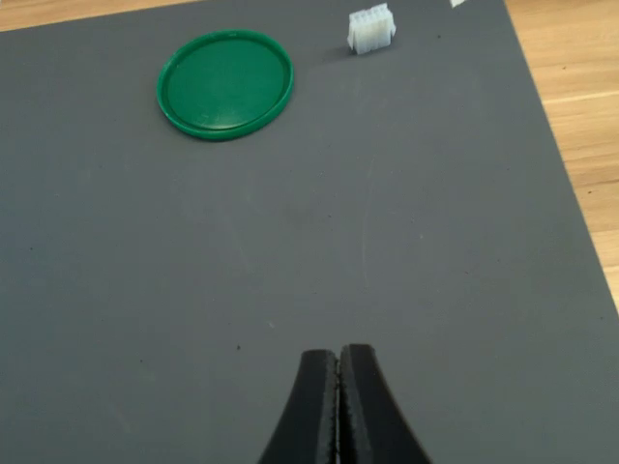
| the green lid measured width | 88 millimetres |
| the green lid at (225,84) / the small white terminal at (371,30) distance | 98 millimetres |
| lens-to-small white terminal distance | 371 millimetres |
